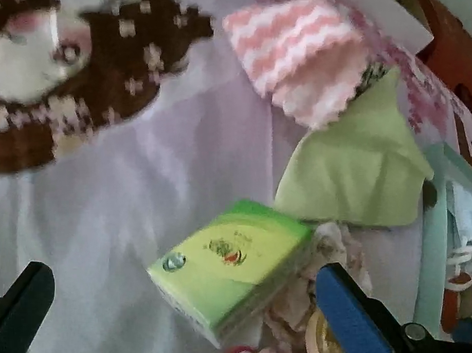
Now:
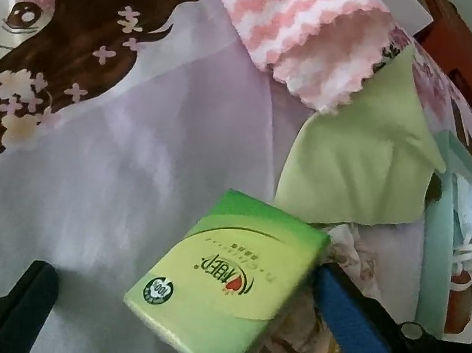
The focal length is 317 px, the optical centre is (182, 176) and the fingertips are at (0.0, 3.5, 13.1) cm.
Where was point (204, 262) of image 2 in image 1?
[211, 244]
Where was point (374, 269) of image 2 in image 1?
[363, 261]
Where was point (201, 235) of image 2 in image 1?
[211, 228]
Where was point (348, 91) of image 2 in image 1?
[336, 111]
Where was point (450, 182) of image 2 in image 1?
[443, 189]
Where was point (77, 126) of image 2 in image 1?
[113, 143]
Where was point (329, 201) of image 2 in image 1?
[319, 203]
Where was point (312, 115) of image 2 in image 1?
[308, 132]
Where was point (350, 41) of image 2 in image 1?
[335, 68]
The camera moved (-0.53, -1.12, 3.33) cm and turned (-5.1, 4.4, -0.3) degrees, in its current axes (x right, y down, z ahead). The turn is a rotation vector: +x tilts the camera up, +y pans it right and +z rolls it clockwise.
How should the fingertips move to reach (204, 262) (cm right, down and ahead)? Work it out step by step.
Match in image 1: (211, 244)
Lens distortion: small
Without the rotation = (211, 244) rotated by (5.1, -4.4, 0.3) degrees = (186, 215)
Disparity in y = 215 − 262 = -47 px
Pixels from centre = 215 − 176 = 39 px
Depth = (focal length × move down − pixels from centre × move ahead) ÷ disparity = (317 × (-1.12) − 39 × 3.33) ÷ (-47) = (-355.04 − 129.87) ÷ (-47) = -484.91 ÷ (-47) = 10.3 cm
Right of the camera = (x − centre x) × depth ÷ focal length = (204 − 182) × 10.3 ÷ 317 = 0.7 cm
Down from the camera = (y − centre y) × depth ÷ focal length = (262 − 176) × 10.3 ÷ 317 = 2.8 cm
Offset = (right, down, depth) − fingertips = (0.7, 2.8, 10.3) − (0.0, 3.5, 13.1) = (0.7, -0.7, -2.8) cm
Between the fingers? maybe
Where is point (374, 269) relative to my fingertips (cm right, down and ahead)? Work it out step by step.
Match in image 1: (363, 261)
Lens distortion: too large to triangulate
Depth ≈ 13.2 cm
Right of the camera ≈ 9.5 cm
Down from the camera ≈ 4.6 cm
Offset = (right, down, depth) − fingertips = (9.5, 4.6, 13.2) − (0.0, 3.5, 13.1) = (9.5, 1.1, 0.1) cm
Between the fingers? no
